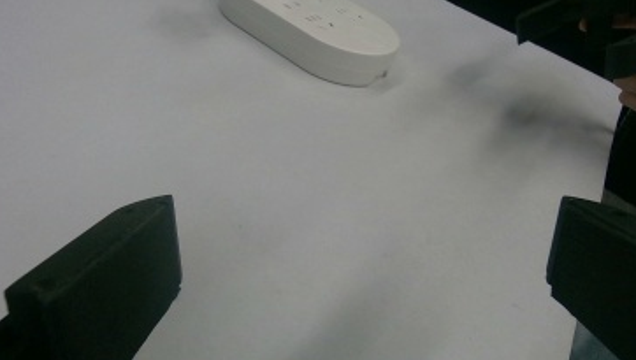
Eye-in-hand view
Input: Find which of point [350, 283] and point [125, 6] lies farther from the camera.
Options: point [125, 6] | point [350, 283]
Output: point [125, 6]
Input: Find which of point [520, 155] and point [376, 253] lies farther from the camera.
Options: point [376, 253] | point [520, 155]
Output: point [520, 155]
Input: Find which of point [159, 271] and point [496, 229] lies farther from the camera.
Options: point [496, 229] | point [159, 271]
Output: point [496, 229]
Input: Is point [151, 127] less than 20 inches from the camera?
Options: No | Yes
Output: Yes
Input: In the actual world, point [350, 283] is how far from point [496, 229]?
Options: 4.5 inches | 2.3 inches
Output: 4.5 inches
